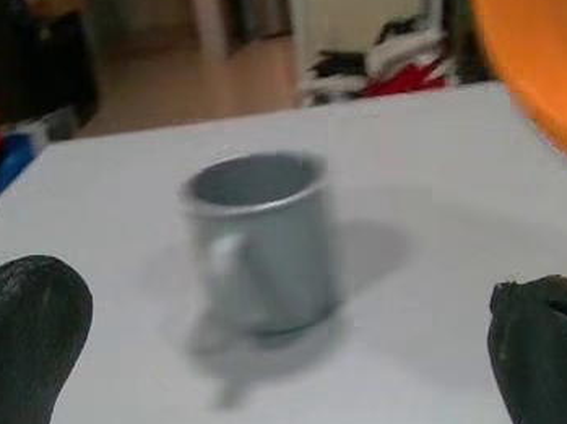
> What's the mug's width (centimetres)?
7 centimeters.
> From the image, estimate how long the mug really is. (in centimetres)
10 centimeters.
